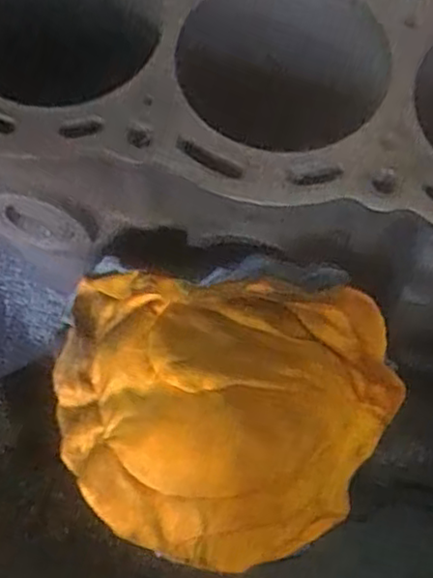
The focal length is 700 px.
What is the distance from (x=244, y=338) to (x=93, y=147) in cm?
9.9

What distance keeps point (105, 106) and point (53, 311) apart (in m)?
0.148

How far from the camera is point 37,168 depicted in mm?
287

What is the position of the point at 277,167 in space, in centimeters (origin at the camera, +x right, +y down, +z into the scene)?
(2.3, -4.4, 27.4)

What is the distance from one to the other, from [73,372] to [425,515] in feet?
0.936

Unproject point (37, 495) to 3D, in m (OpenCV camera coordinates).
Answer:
(-0.130, 0.149, 0.486)

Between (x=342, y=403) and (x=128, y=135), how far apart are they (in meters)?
0.150

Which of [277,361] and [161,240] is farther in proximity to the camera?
[161,240]

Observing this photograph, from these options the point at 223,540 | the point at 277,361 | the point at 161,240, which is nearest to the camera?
the point at 223,540

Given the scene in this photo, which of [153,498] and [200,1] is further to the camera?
[200,1]

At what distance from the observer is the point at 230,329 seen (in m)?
0.308

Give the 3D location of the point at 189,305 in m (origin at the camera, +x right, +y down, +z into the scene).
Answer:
(-0.012, 0.009, 0.313)

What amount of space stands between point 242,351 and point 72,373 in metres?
0.078

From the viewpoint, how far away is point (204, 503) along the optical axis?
27.9 cm

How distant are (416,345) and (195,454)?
0.353 feet

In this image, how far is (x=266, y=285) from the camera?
0.951ft

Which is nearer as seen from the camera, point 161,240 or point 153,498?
point 153,498

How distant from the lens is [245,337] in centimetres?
30.6

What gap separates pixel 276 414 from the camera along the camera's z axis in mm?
287

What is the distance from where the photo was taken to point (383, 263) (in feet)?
0.907

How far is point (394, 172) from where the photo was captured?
0.274 m

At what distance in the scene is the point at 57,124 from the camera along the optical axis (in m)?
0.283

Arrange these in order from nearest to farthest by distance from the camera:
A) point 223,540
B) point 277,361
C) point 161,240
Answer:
1. point 223,540
2. point 277,361
3. point 161,240
